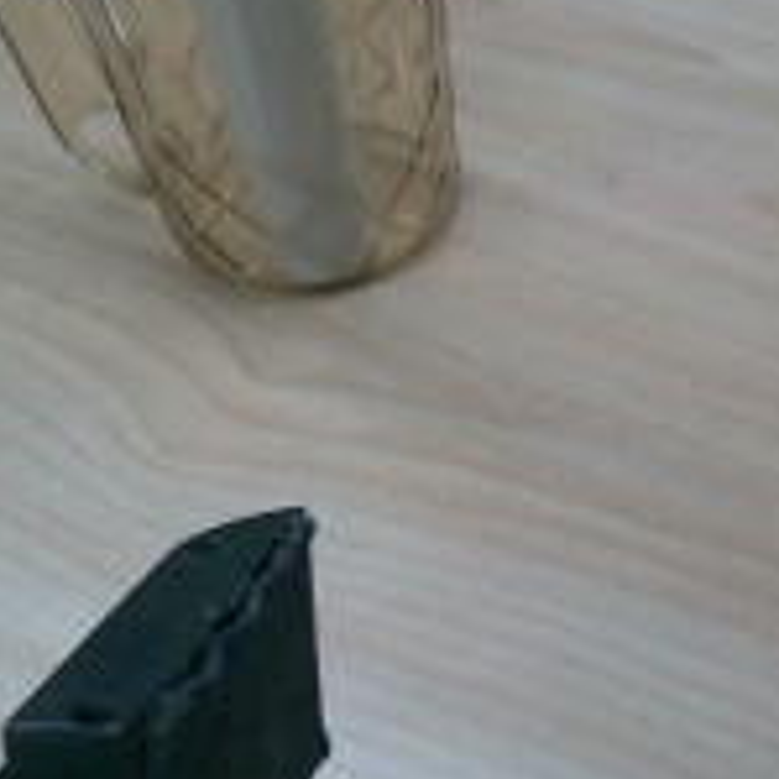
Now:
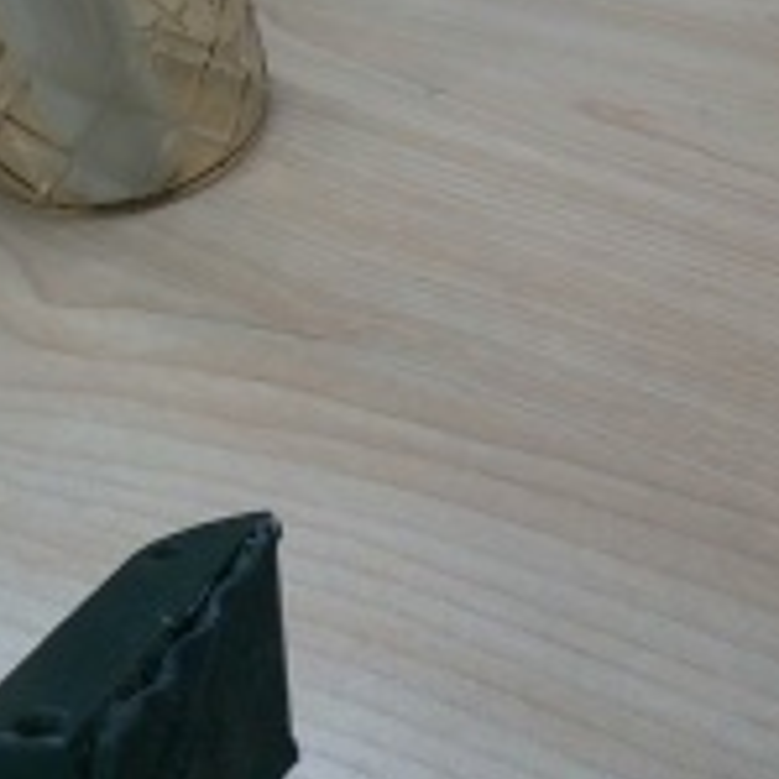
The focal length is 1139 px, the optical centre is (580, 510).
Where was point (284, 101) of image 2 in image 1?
[472, 189]
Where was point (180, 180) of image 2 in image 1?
[375, 264]
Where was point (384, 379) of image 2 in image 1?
[576, 468]
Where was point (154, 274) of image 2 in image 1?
[354, 356]
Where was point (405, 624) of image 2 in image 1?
[605, 713]
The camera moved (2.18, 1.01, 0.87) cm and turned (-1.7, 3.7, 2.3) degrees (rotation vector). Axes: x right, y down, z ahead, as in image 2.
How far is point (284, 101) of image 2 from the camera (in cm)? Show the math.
Same point in image 1: (472, 189)
Lens distortion: small
Without the rotation = (472, 189) rotated by (1.7, -3.7, -2.3) degrees = (382, 155)
Shift in x = 382 - 284 = 98 px
Pixels from centre = 382 - 580 = -198 px
Depth = (focal length · move right - pixels from centre · move ahead) / shift = (1139 · 2.18 - (-198) · 0.87) / 98 = (2483.02 - (-172.26)) / 98 = 2655.28 / 98 = 27.1 cm
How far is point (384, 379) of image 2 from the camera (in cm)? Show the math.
Same point in image 1: (576, 468)
Lens distortion: small
Without the rotation = (576, 468) rotated by (1.7, -3.7, -2.3) degrees = (500, 436)
Shift in x = 500 - 384 = 116 px
Pixels from centre = 500 - 580 = -80 px
Depth = (focal length · move right - pixels from centre · move ahead) / shift = (1139 · 2.18 - (-80) · 0.87) / 116 = (2483.02 - (-69.6)) / 116 = 2552.62 / 116 = 22.0 cm
